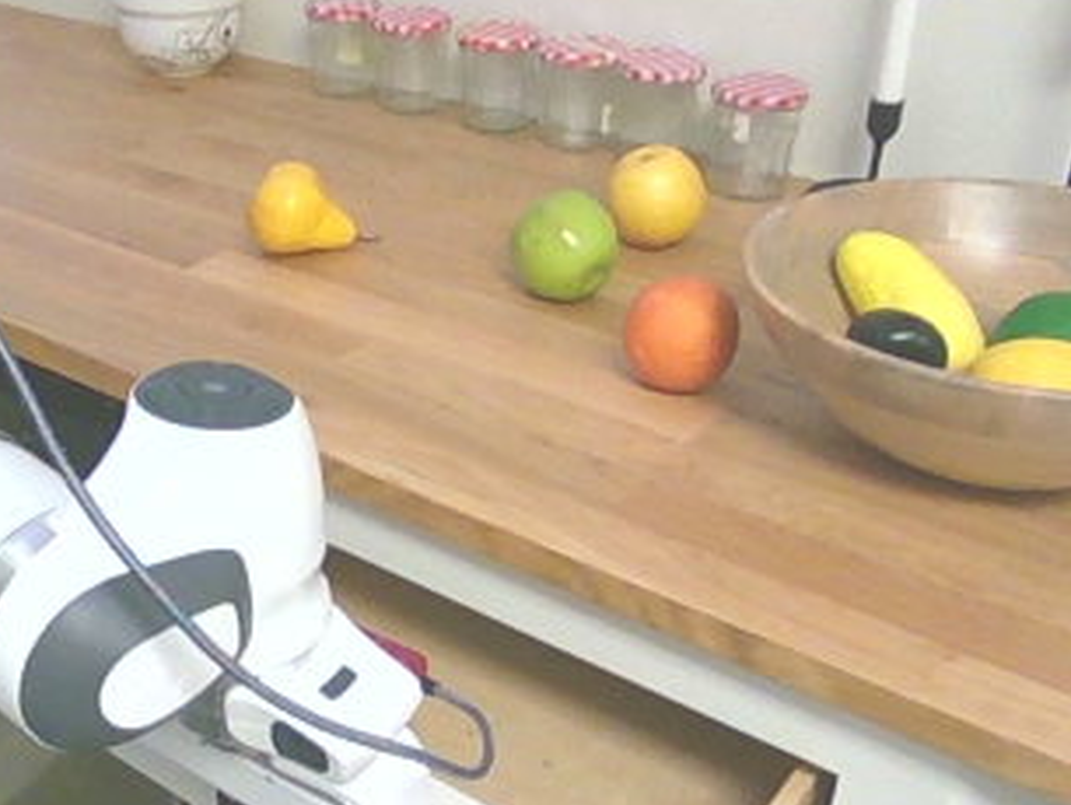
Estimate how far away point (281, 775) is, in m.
0.677
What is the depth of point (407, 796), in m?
0.646
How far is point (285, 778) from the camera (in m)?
0.677
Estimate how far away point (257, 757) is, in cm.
68.4
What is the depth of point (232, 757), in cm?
70.0
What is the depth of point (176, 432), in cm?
55.0
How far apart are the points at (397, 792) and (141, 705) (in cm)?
15.4
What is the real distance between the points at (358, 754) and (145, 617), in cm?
14.1
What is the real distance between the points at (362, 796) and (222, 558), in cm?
14.6
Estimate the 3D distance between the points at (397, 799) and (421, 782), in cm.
1.9
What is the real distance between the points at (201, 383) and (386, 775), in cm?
20.6
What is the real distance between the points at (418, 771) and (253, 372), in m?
0.210
